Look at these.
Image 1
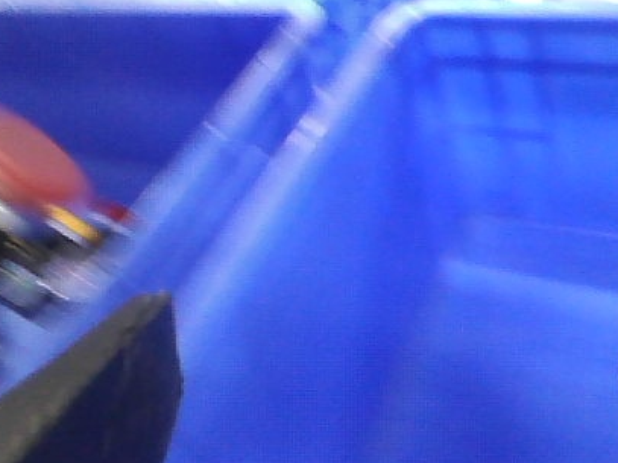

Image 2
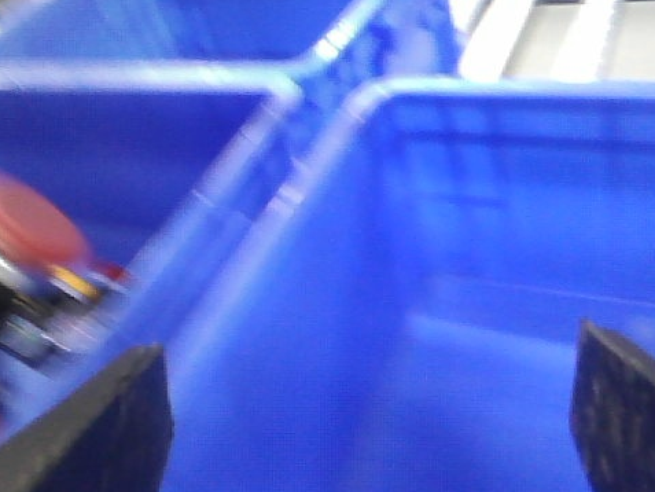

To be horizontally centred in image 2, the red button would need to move right.
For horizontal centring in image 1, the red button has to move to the right.
